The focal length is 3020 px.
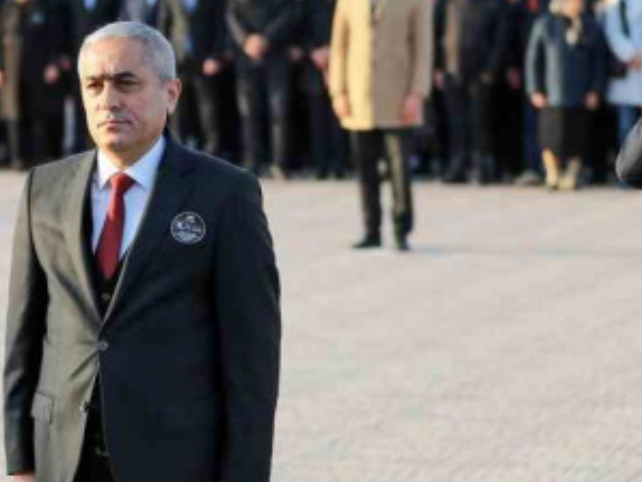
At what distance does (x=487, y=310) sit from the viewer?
49.3ft

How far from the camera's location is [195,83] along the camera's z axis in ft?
76.4

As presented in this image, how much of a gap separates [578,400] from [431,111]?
35.4 ft

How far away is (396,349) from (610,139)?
29.4ft

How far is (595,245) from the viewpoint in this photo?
18.1 m

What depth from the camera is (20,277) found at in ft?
19.7

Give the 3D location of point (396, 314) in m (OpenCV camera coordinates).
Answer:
(0.37, 0.36, 14.81)

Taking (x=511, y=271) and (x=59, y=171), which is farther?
(x=511, y=271)

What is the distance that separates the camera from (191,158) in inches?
231

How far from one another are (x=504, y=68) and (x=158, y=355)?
1673 centimetres

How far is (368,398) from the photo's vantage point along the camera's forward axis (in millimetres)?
12196

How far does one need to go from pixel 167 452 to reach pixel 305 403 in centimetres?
631

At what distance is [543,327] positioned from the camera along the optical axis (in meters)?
14.4

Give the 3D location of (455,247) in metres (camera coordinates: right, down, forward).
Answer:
(0.79, 0.04, 17.95)

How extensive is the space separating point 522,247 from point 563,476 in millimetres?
7569

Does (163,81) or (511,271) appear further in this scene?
(511,271)

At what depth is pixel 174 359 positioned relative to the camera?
19.0ft

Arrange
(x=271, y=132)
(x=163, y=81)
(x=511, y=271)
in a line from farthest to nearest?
(x=271, y=132), (x=511, y=271), (x=163, y=81)

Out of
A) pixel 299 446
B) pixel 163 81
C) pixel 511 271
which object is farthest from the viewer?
pixel 511 271

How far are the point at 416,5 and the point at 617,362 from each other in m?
4.50

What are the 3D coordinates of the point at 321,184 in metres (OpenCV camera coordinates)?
(0.00, -0.42, 22.41)

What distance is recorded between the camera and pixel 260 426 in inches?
228
